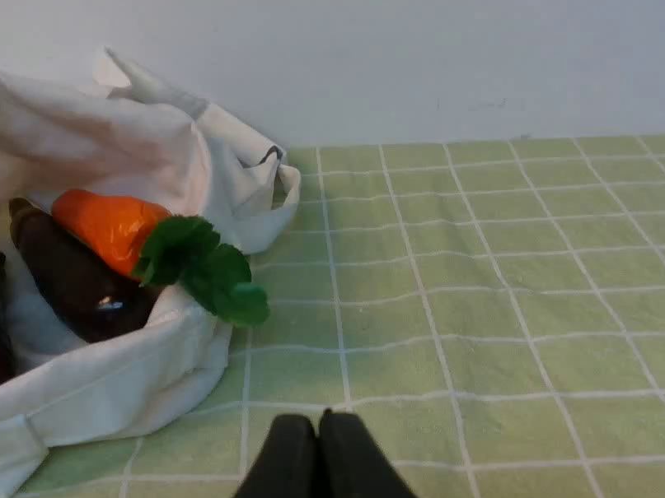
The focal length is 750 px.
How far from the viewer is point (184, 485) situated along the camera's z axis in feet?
1.009

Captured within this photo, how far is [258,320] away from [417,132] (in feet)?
0.935

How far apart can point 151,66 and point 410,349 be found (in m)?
0.290

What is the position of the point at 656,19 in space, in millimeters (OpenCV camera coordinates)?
(218, -155, 529)

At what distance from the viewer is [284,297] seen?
0.416m

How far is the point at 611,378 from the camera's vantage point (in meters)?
0.366

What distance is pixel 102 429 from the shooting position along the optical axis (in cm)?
30.4

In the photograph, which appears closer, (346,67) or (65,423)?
(65,423)

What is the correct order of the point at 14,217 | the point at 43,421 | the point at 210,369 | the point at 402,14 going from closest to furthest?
the point at 43,421
the point at 210,369
the point at 14,217
the point at 402,14

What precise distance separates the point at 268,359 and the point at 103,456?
9.4 centimetres

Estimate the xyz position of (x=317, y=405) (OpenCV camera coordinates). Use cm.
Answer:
(-0.7, 7.3, 34.8)

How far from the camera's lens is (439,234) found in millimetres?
473

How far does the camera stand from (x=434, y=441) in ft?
1.080

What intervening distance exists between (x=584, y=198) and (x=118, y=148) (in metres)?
0.306

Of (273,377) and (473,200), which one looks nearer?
(273,377)

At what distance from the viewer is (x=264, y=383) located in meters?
0.360

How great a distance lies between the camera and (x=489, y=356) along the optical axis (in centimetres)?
37.7

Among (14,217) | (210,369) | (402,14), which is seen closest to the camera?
(210,369)

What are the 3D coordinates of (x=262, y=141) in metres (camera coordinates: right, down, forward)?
(-0.049, -0.075, 0.525)

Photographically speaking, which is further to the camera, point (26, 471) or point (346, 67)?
point (346, 67)

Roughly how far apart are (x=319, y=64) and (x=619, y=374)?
0.293 metres

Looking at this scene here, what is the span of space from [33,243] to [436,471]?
238 millimetres

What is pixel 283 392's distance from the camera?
1.167ft
